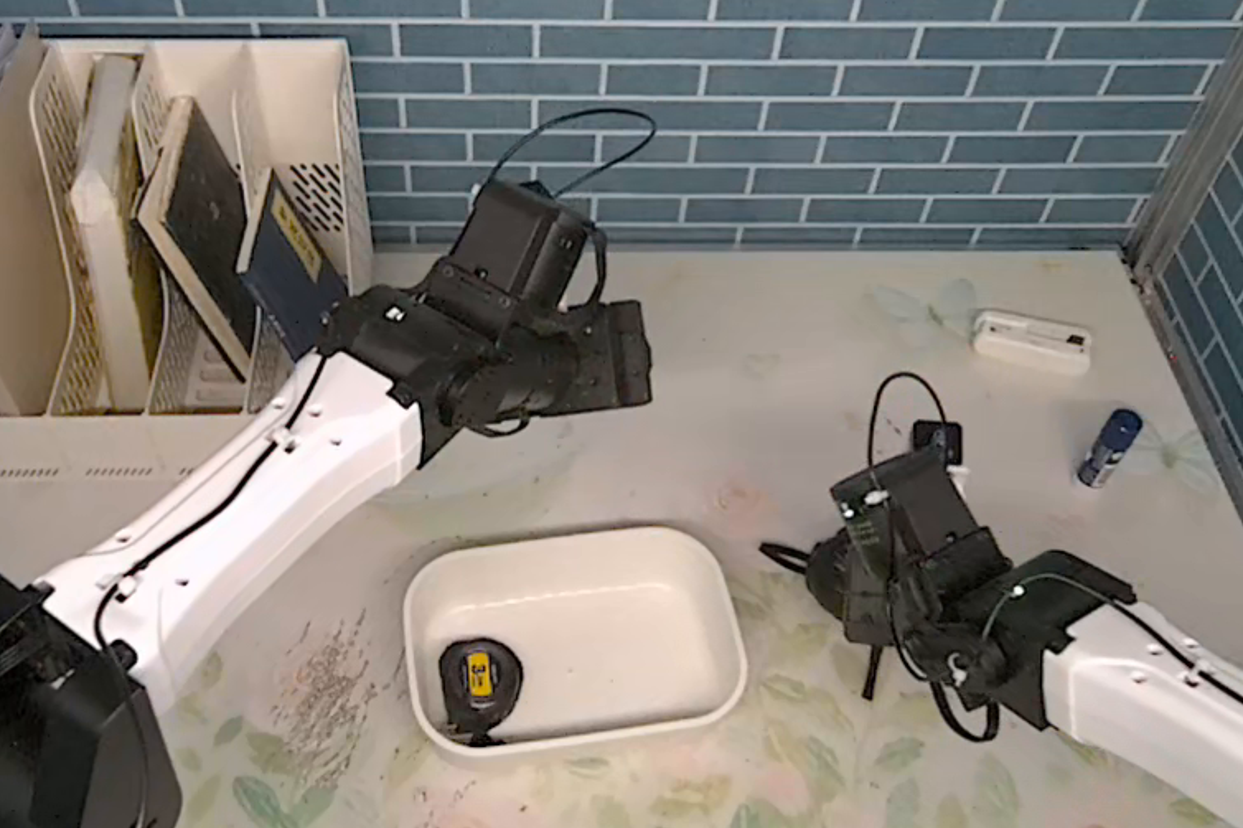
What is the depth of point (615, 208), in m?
1.219
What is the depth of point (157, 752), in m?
0.479
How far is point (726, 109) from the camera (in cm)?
113.7
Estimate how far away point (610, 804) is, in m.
0.883
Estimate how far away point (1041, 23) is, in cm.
106.8
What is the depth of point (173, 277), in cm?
101.9
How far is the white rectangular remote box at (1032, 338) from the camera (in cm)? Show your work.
True span ≈ 11.8 cm
Edge pixels: (970, 328), (1095, 349)
Span in the image = sqrt((1095 - 970)^2 + (349 - 328)^2) = 127 px
Focal length ≈ 1210 px
Distance = focal length * true span / span in the image = 1210 * 11.8 / 127 = 112.4 cm
